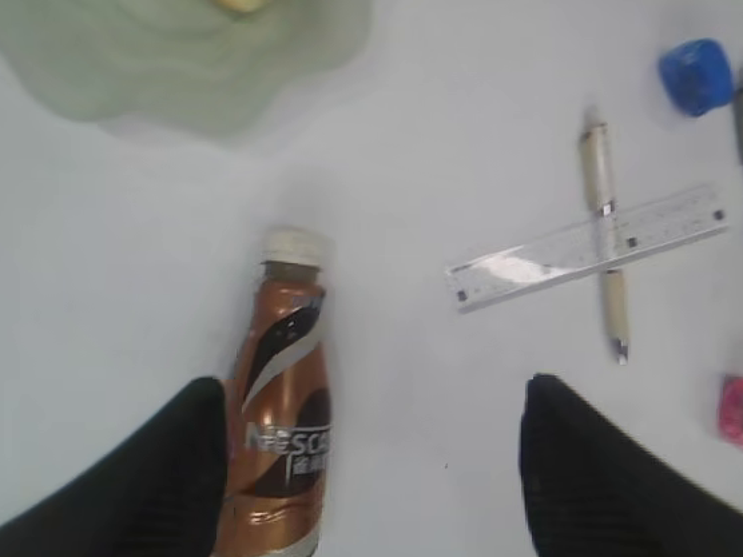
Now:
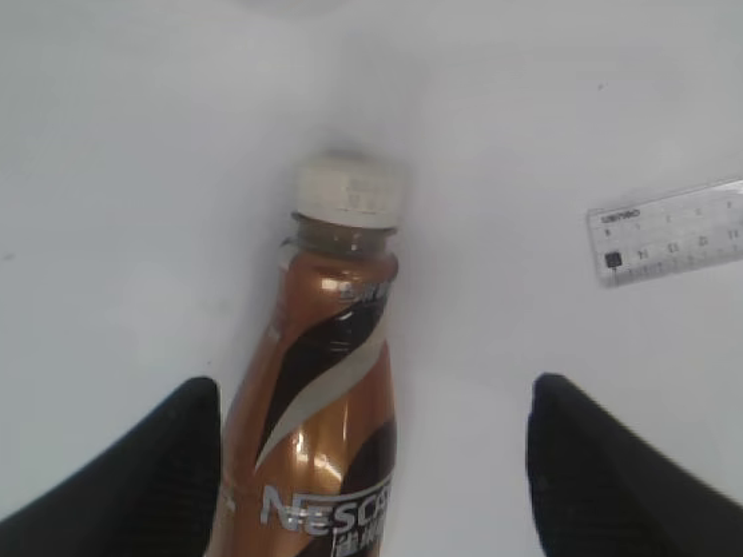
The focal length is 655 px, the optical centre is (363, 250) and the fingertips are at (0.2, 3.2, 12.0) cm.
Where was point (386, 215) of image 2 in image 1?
[315, 258]
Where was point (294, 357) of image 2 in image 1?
[264, 342]
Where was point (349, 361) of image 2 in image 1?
[299, 343]
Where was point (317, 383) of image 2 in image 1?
[279, 356]
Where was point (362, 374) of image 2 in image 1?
[307, 352]
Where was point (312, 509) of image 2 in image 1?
[277, 436]
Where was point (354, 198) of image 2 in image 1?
[296, 246]
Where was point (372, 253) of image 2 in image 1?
[308, 280]
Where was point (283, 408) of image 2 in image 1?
[258, 373]
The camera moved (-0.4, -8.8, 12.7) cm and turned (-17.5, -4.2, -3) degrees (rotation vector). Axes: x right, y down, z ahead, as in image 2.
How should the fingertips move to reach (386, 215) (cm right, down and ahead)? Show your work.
In image 1: (315, 258)
Lens distortion: small
Without the rotation = (315, 258) rotated by (17.5, 4.2, 3) degrees = (367, 51)
Disparity in y = 51 − 215 = -164 px
Pixels from centre = 51 − 250 = -199 px
Depth = (focal length × move down − pixels from centre × move ahead) / disparity = (655 × (-8.8) − (-199) × 12.7) / (-164) = (-5764 − (-2527.3)) / (-164) = -3236.7 / (-164) = 19.7 cm
Right of the camera = (x − centre x) × depth / focal length = (386 − 363) × 19.7 / 655 = 0.7 cm
Down from the camera = (y − centre y) × depth / focal length = (215 − 250) × 19.7 / 655 = -1.1 cm
From the fingertips = (right, down, depth) − fingertips = (0.7, -1.1, 19.7) − (0.2, 3.2, 12.0) = (0.5, -4.3, 7.7) cm
Would closing now pinch that exact spot? no
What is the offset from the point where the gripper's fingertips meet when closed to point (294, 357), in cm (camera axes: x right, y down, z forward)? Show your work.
In image 1: (264, 342)
Lens distortion: small
Without the rotation = (264, 342) rotated by (17.5, 4.2, 3) degrees = (313, 136)
Disparity in y = 136 − 357 = -221 px
Pixels from centre = 136 − 250 = -114 px
Depth = (focal length × move down − pixels from centre × move ahead) / disparity = (655 × (-8.8) − (-114) × 12.7) / (-221) = (-5764 − (-1447.8)) / (-221) = -4316.2 / (-221) = 19.5 cm
Right of the camera = (x − centre x) × depth / focal length = (294 − 363) × 19.5 / 655 = -2.1 cm
Down from the camera = (y − centre y) × depth / focal length = (357 − 250) × 19.5 / 655 = 3.2 cm
From the fingertips = (right, down, depth) − fingertips = (-2.1, 3.2, 19.5) − (0.2, 3.2, 12.0) = (-2.3, 0.0, 7.5) cm
Would closing now pinch that exact spot? no
